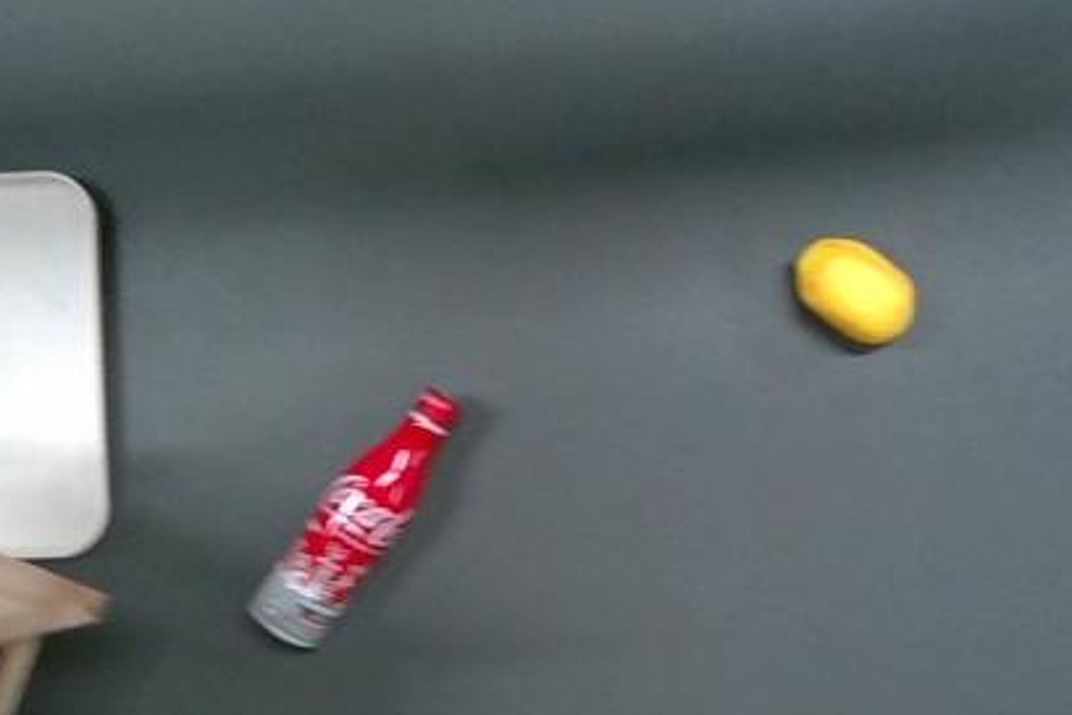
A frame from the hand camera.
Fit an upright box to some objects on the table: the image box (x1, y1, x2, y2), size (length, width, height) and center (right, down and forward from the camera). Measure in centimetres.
yellow lemon: [793, 239, 917, 347], [8.2, 5.4, 4.2], [20.9, -4.4, 66.1] cm

